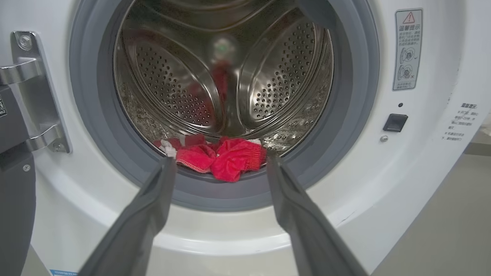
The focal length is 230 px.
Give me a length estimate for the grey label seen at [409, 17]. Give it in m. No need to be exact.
0.08 m
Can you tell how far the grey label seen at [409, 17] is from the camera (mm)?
211 mm
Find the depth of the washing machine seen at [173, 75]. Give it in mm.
612 mm
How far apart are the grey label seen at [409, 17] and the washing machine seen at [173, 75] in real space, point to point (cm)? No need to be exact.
51 cm
